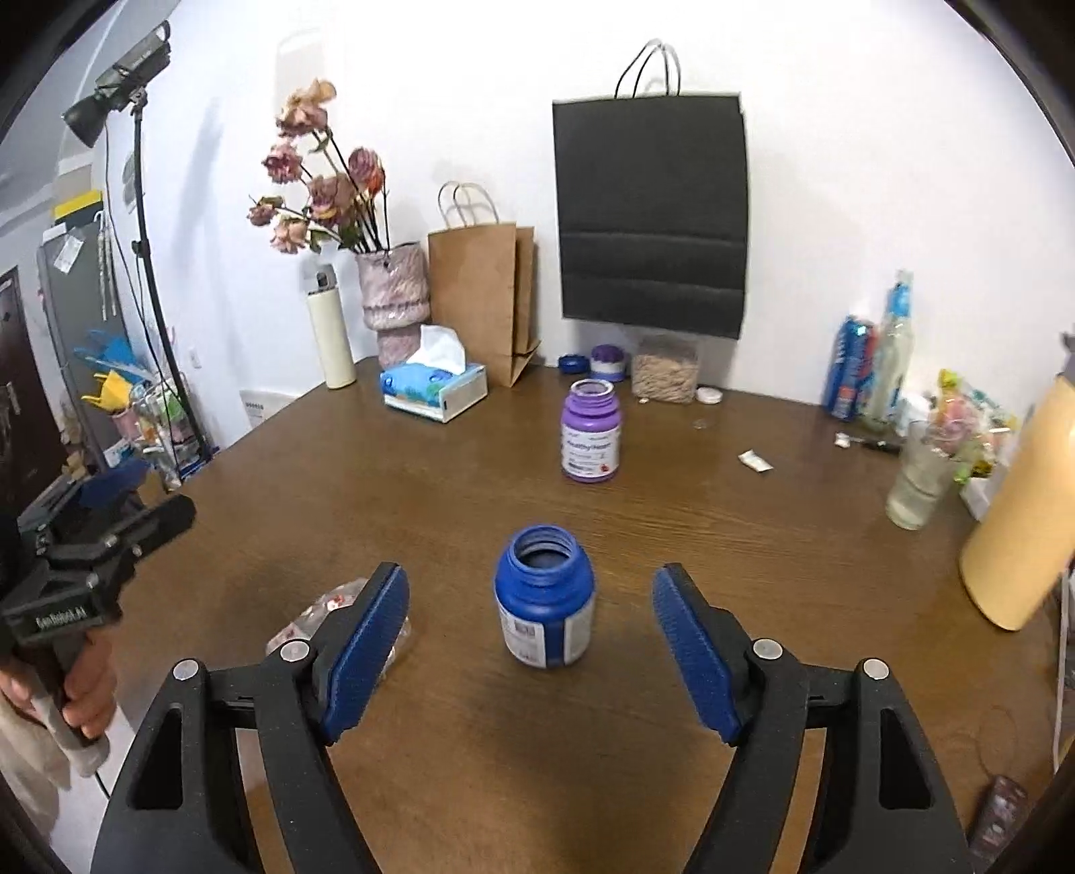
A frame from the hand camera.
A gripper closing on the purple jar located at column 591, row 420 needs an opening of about 0.061 m.
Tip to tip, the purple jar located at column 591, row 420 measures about 0.109 m.
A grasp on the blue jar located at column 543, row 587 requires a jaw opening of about 0.059 m.
